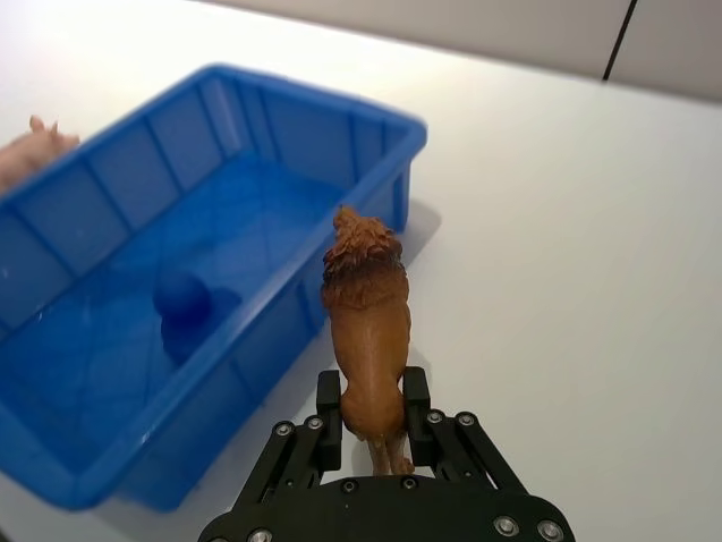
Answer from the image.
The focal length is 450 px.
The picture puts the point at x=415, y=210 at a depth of 31.8 cm.
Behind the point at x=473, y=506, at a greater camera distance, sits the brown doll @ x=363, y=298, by 6.2 cm.
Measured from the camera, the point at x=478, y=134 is 36.7 cm away.
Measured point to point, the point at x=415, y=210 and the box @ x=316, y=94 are 10.2 cm apart.
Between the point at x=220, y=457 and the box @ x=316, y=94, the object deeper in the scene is the box @ x=316, y=94.
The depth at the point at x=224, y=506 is 20.5 cm.
